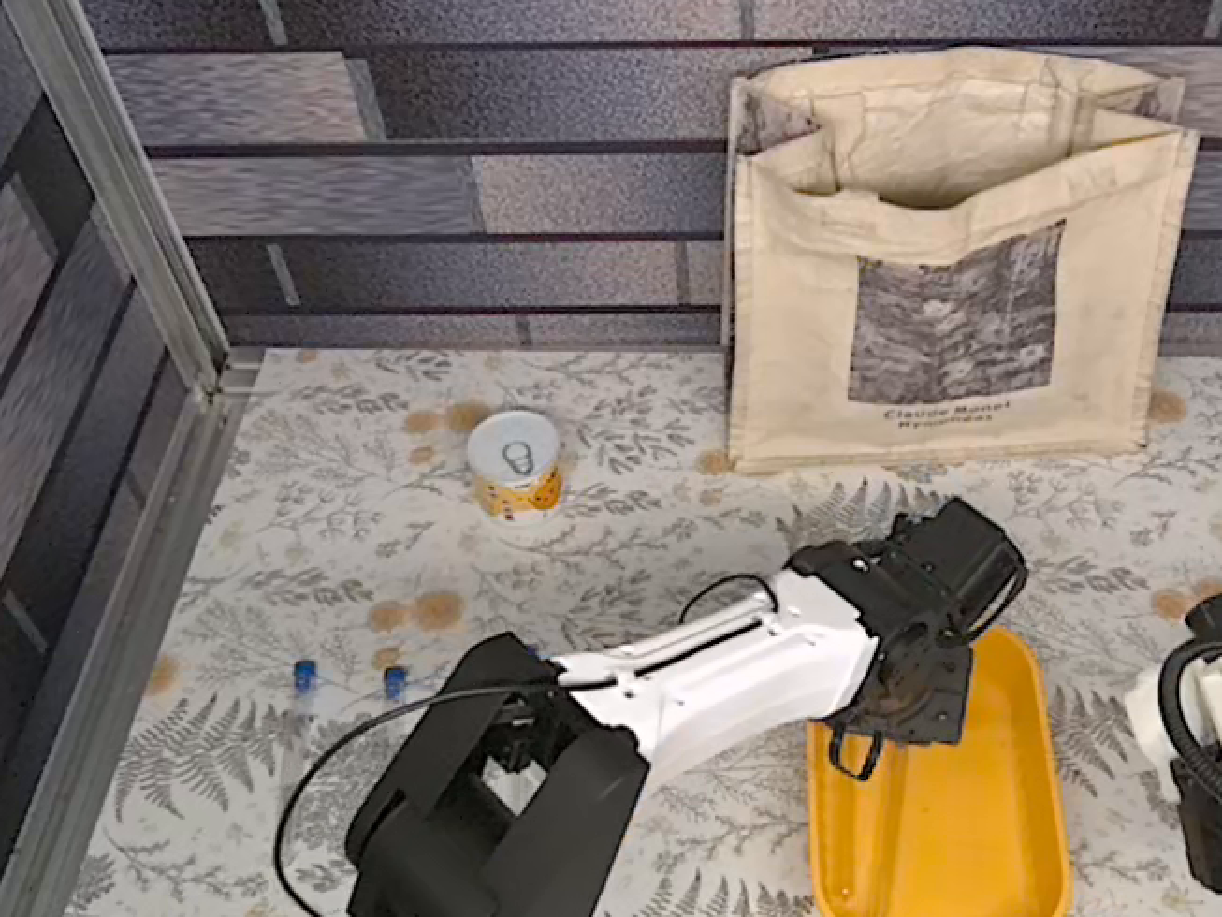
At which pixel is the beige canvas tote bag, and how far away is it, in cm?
(951, 253), 95.0 cm
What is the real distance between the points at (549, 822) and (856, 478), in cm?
65.2
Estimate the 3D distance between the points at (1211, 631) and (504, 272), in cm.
74.0
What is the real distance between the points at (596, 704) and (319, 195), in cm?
73.7
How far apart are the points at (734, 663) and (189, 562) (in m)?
0.66
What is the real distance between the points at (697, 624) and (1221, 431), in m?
0.70
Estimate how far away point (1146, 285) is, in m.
1.05
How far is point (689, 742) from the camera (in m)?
0.59
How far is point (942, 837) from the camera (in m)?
0.93
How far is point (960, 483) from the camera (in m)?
1.14
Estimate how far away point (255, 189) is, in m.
1.14
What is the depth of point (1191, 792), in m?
0.69
